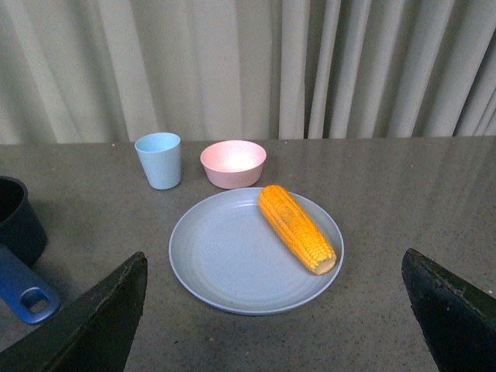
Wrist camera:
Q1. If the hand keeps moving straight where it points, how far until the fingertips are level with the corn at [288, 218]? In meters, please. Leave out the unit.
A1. 0.260

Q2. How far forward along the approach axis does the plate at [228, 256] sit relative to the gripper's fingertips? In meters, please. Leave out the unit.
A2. 0.236

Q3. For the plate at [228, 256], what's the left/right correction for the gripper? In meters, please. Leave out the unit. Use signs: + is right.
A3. -0.035

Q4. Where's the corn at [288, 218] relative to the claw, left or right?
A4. right

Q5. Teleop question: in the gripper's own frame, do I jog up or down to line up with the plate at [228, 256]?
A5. down

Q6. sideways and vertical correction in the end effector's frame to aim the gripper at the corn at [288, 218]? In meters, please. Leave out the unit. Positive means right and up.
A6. (0.045, -0.170)

